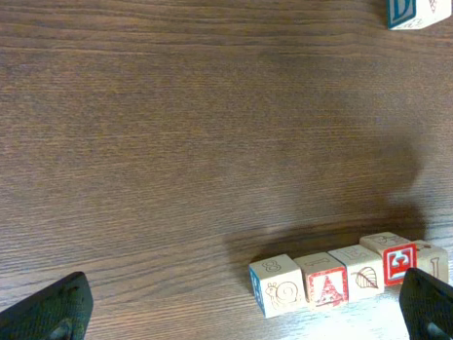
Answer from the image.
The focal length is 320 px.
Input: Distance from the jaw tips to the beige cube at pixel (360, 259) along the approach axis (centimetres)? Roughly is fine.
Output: It's 12 centimetres.
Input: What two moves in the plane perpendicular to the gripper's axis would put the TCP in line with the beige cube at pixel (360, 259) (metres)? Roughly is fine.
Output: Move 0.09 metres to the right and 0.09 metres down.
